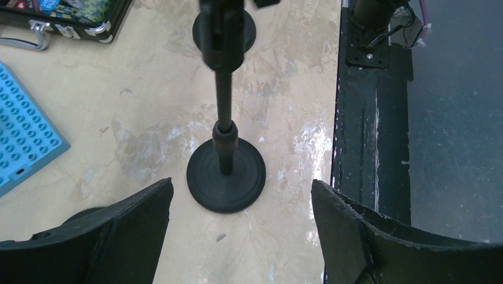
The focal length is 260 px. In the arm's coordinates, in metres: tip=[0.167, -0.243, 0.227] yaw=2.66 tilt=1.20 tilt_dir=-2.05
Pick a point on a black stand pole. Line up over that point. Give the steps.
Black stand pole: pixel (226, 168)
Spot straight below the gripper: (248, 217)
Error right in the picture ≈ -0.028 m
Error up in the picture ≈ 0.055 m
Picture right, in the arm's axes = (cos(yaw), sin(yaw)) = (cos(2.66), sin(2.66)) = (-0.886, 0.463)
Picture up, in the arm's axes = (-sin(yaw), cos(yaw)) = (-0.463, -0.886)
Move = error right × picture right + error up × picture up = -0.028 × (-0.886, 0.463) + 0.055 × (-0.463, -0.886) = (-0.001, -0.062) m
Goal = tip + move = (0.167, -0.243) + (-0.001, -0.062) = (0.166, -0.305) m
Length of the move = √((-0.001)² + (-0.062)²) = 0.062 m
Lined up before moving (within 0.02 m)? 0.062 ≥ 0.02, so no
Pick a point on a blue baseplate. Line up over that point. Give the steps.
Blue baseplate: pixel (34, 143)
Spot straight below the gripper: (248, 217)
Error right in the picture ≈ -0.297 m
Error up in the picture ≈ 0.094 m
Picture right, in the arm's axes = (cos(yaw), sin(yaw)) = (cos(2.66), sin(2.66)) = (-0.886, 0.463)
Picture up, in the arm's axes = (-sin(yaw), cos(yaw)) = (-0.463, -0.886)
Move = error right × picture right + error up × picture up = -0.297 × (-0.886, 0.463) + 0.094 × (-0.463, -0.886) = (0.220, -0.221) m
Goal = tip + move = (0.167, -0.243) + (0.220, -0.221) = (0.387, -0.464) m
Length of the move = √(0.220² + (-0.221)²) = 0.312 m
Lined up before moving (within 0.02 m)? 0.312 ≥ 0.02, so no
